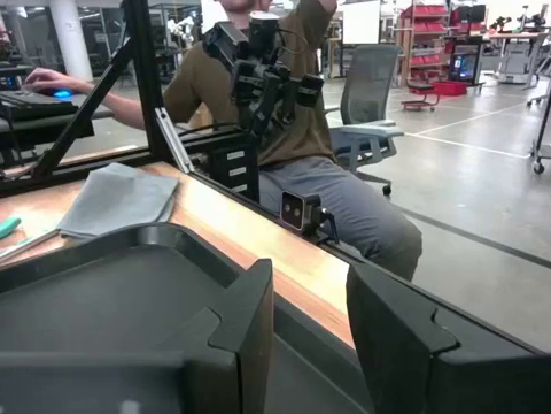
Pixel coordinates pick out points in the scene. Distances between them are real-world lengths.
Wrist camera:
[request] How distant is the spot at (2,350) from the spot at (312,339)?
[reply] 26.4 cm
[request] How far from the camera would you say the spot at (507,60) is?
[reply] 481.9 cm
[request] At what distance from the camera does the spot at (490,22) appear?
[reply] 461.7 cm
